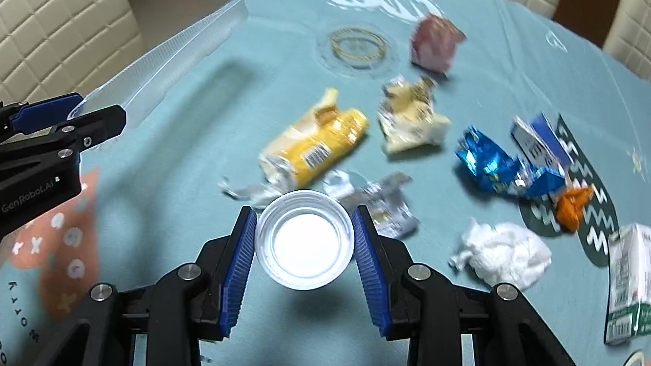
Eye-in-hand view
**When painting this scene from back to front, would the small round white plastic lid seen at column 304, row 235 be painted after the yellow wrapper seen at column 326, row 134?**
yes

**Suppose someone stood far beyond both objects, looking straight back toward the camera. Which would be nearer to them, the small round white plastic lid seen at column 304, row 235 or the yellow wrapper seen at column 326, row 134?**
the yellow wrapper

